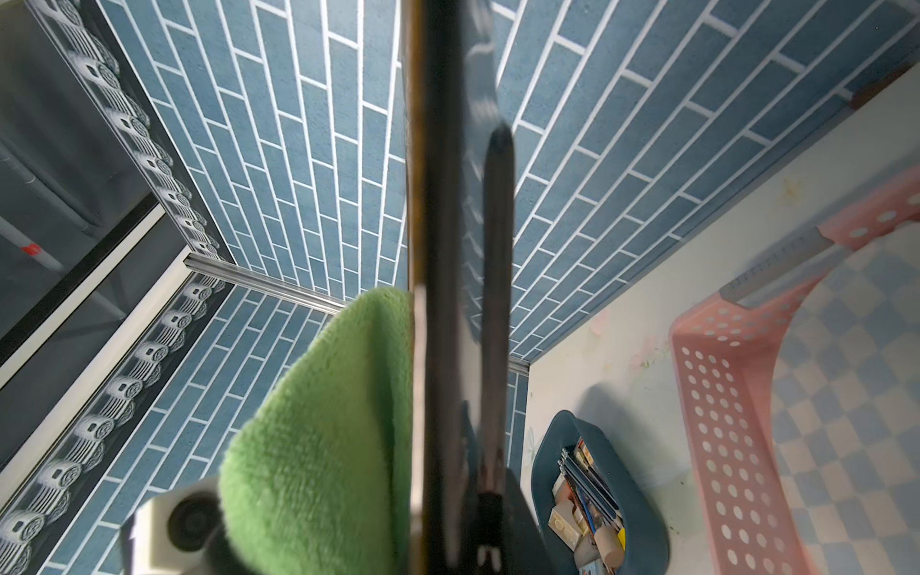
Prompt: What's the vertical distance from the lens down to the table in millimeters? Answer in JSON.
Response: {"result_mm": 353}

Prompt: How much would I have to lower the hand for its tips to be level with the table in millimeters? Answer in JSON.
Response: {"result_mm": 324}

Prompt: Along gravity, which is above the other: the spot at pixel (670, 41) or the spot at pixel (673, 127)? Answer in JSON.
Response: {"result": "spot at pixel (670, 41)"}

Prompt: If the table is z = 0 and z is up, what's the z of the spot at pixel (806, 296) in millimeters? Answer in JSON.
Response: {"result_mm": 42}

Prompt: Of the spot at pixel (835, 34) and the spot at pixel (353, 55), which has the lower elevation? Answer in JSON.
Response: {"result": "spot at pixel (835, 34)"}

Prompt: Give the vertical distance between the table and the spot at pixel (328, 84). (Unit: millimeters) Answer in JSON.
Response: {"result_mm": 548}

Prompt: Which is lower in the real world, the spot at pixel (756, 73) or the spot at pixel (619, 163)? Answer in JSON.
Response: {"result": "spot at pixel (756, 73)"}

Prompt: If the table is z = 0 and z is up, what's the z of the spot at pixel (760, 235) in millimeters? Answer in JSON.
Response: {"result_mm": 0}

